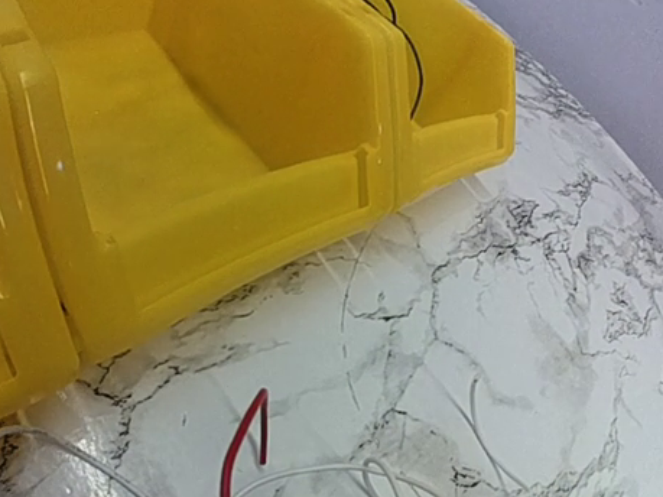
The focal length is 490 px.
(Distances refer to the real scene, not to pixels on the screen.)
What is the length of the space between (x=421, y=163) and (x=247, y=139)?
75 millimetres

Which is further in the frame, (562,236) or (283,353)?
(562,236)

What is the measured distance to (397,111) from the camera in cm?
16.7

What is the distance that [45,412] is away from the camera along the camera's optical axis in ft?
0.38

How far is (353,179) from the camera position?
6.48 inches

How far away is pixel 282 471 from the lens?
135 mm

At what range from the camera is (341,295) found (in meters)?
0.19

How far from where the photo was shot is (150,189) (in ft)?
0.57

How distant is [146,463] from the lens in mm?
119

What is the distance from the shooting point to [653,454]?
0.21 meters

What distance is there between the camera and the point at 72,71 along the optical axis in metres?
0.19

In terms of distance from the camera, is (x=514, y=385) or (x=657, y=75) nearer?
(x=514, y=385)

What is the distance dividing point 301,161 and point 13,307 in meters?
0.12

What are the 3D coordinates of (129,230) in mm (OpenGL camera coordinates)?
(-47, 5, -108)

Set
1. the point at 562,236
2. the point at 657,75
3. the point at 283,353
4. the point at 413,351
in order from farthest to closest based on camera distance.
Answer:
the point at 657,75 > the point at 562,236 > the point at 413,351 > the point at 283,353

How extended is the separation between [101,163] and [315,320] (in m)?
0.10

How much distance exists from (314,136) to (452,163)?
6.9cm

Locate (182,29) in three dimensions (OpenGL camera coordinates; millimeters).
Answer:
(-71, 106, -212)

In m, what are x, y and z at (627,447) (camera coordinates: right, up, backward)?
(0.154, -0.100, -0.205)

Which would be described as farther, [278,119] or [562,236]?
[562,236]

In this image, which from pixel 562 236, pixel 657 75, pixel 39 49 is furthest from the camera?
pixel 657 75

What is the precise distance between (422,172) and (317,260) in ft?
0.18
